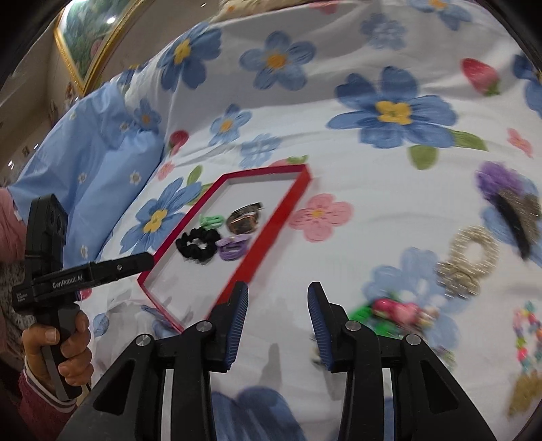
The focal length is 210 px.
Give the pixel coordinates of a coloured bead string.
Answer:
(526, 334)

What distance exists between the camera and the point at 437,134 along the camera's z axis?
25.9cm

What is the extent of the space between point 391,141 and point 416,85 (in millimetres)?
206

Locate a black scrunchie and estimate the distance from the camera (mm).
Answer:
(197, 244), 329 mm

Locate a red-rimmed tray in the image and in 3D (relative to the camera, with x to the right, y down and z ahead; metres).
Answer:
[271, 231], at (-0.005, -0.002, 0.259)

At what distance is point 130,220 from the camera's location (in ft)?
1.75

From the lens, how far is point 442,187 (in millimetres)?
203

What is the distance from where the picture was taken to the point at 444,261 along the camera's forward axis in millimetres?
154

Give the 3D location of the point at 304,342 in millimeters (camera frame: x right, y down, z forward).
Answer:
(26, 99, 169)

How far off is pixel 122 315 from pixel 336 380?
309mm

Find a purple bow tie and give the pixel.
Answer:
(231, 248)

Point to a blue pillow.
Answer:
[95, 163]

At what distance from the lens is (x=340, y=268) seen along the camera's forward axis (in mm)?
205

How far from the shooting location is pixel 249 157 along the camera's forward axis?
1.512 feet

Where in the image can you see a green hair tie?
(210, 221)

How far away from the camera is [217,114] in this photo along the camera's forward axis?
532 millimetres

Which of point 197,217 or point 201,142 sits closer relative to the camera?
point 197,217

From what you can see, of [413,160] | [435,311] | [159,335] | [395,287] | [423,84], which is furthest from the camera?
[423,84]

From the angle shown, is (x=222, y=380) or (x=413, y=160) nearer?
(x=222, y=380)

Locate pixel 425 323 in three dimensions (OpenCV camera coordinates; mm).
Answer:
(125, 75, 129)

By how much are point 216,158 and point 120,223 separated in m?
0.40

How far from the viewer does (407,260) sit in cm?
17.7

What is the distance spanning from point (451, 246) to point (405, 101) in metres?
0.35
